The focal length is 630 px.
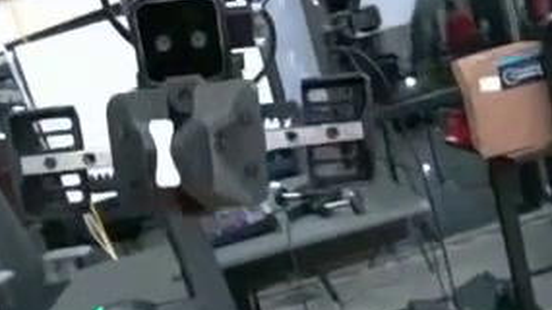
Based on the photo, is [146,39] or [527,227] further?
[527,227]

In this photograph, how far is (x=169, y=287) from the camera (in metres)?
1.195

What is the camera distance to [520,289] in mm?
2667

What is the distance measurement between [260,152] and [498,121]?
2.142m

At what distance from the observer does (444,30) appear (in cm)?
352.6

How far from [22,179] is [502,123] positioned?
7.179 ft

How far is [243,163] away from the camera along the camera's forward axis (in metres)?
0.305

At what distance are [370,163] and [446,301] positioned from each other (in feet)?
9.204

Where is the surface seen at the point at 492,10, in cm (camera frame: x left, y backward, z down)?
(-117.9, -353.0, -77.7)

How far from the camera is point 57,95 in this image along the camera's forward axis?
312.2cm

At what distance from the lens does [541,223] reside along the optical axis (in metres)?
3.567

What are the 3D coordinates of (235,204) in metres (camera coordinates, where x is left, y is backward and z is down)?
(0.019, -0.295, 0.024)

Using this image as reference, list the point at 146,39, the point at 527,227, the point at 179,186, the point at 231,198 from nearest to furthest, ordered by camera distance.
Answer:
1. the point at 179,186
2. the point at 231,198
3. the point at 146,39
4. the point at 527,227

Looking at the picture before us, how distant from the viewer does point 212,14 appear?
0.336m

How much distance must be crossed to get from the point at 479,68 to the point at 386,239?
140.9cm

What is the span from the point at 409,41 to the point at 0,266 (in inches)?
93.98

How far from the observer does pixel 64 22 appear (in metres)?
3.322

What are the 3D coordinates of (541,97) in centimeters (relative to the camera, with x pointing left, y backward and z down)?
(-92.3, -223.0, -19.4)

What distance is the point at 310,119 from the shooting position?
0.328m

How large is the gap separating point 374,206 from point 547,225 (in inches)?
109.95

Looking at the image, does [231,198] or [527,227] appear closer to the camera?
[231,198]

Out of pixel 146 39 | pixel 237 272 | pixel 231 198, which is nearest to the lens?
pixel 231 198
